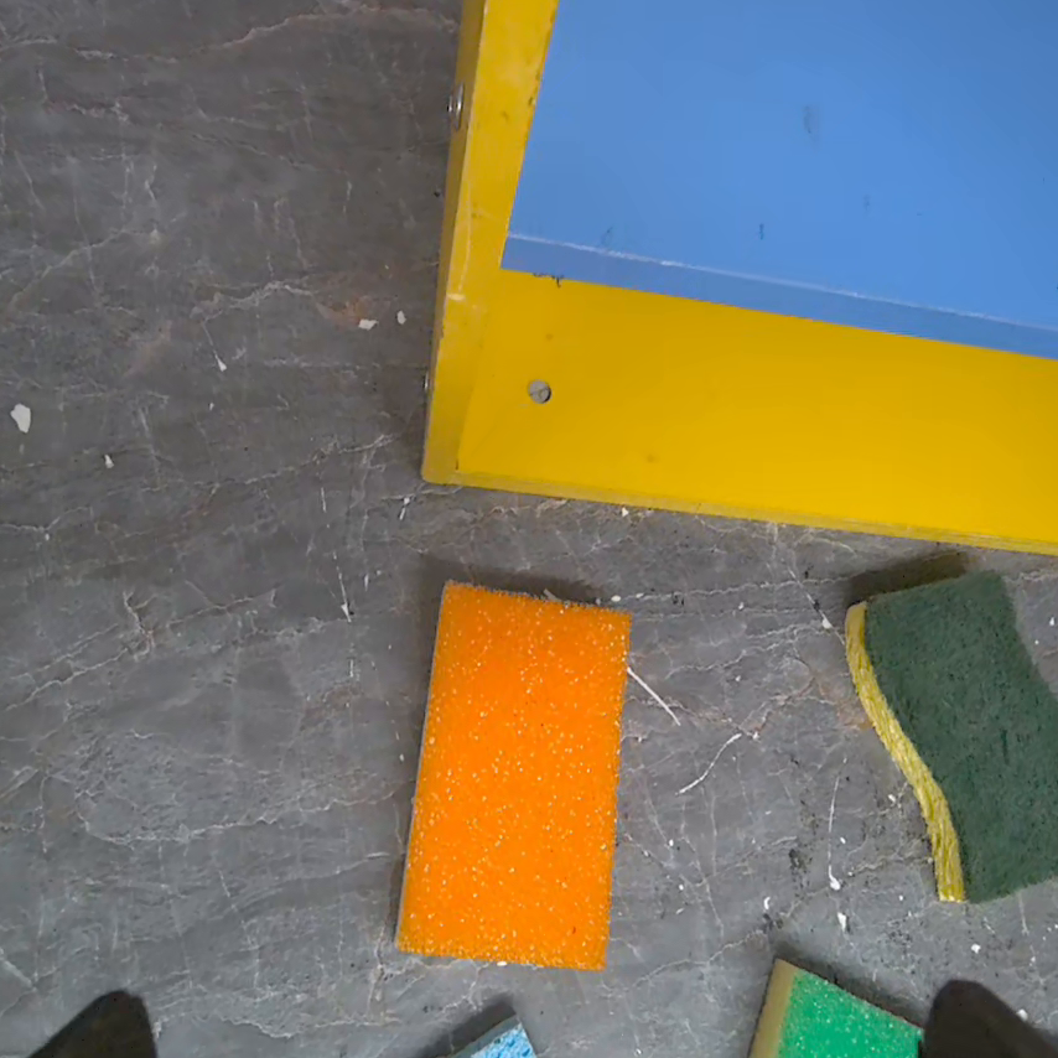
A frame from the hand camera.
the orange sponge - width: 7 centimeters.
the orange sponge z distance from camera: 28 centimeters.
